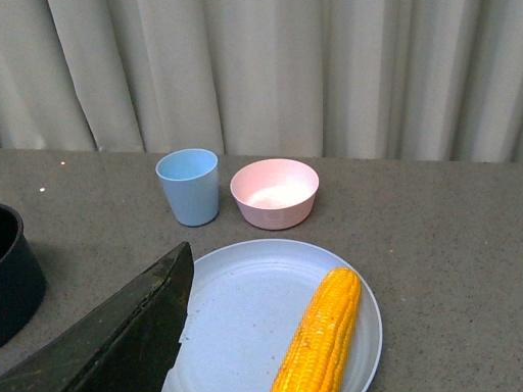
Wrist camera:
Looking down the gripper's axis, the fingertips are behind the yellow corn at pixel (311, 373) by 0.114 m.
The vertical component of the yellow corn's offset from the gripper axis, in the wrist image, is 0.231 m down.
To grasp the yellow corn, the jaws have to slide left.
